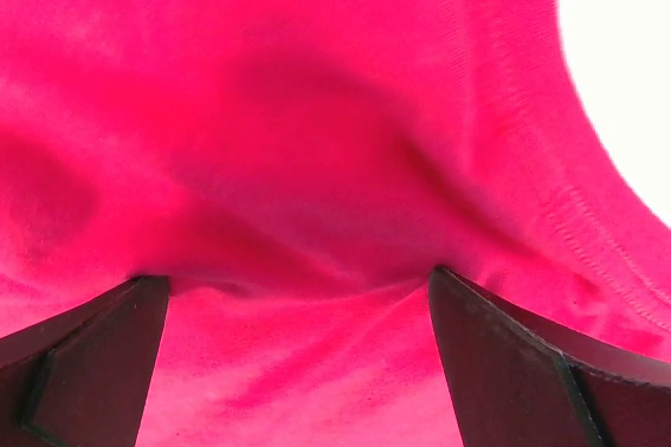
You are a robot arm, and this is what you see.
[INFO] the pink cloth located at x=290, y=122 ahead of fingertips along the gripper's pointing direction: 1.8cm
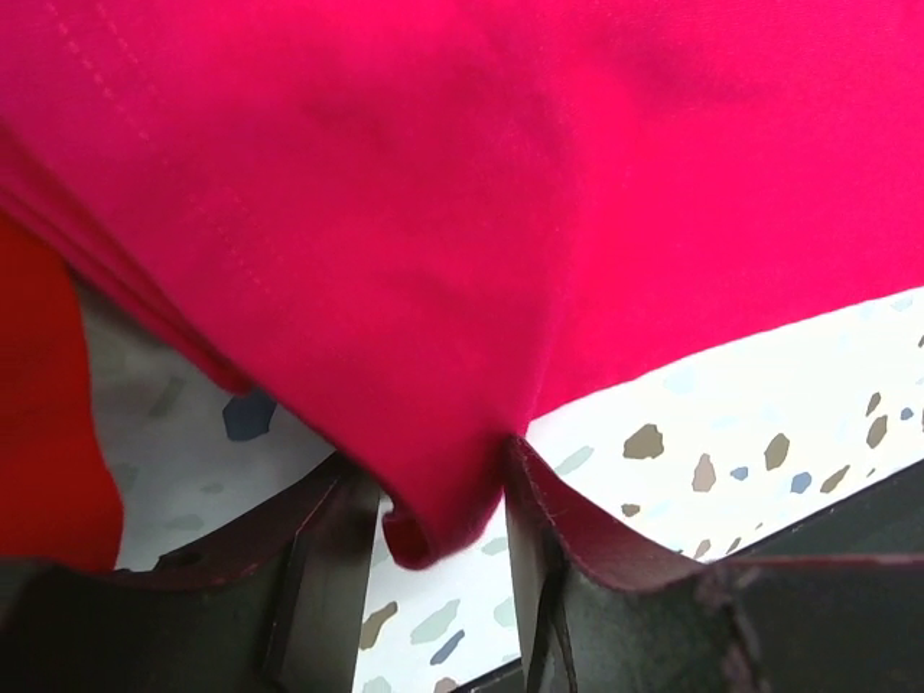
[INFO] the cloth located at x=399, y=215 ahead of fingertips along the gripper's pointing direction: 2.8cm
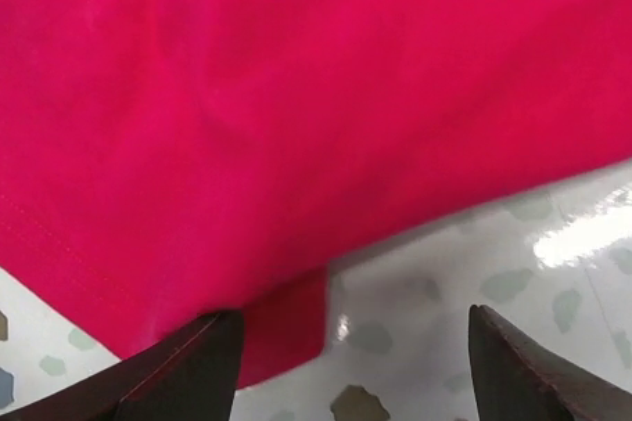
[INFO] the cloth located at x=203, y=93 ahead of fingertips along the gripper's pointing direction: 4.8cm
